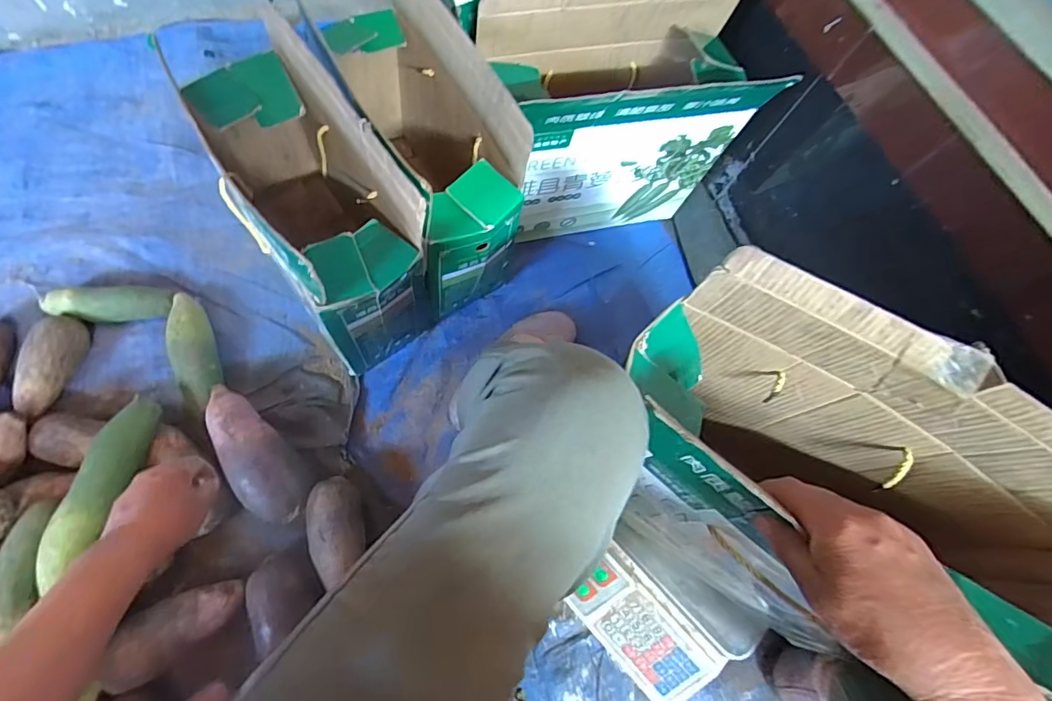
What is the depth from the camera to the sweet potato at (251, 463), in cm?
70.5
